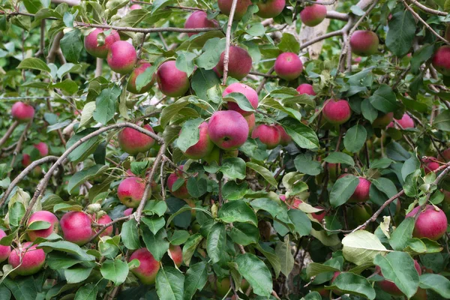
Going straight from the green leaf seen at x=255, y=274 to the ripe red apple seen at x=429, y=223 covers 0.3 m.
Looking through the camera, the green leaf seen at x=255, y=274 is about 1.2 m away.
The nearer to the camera, of the spot at pixel x=197, y=177 and the spot at pixel x=422, y=142, is the spot at pixel x=197, y=177.
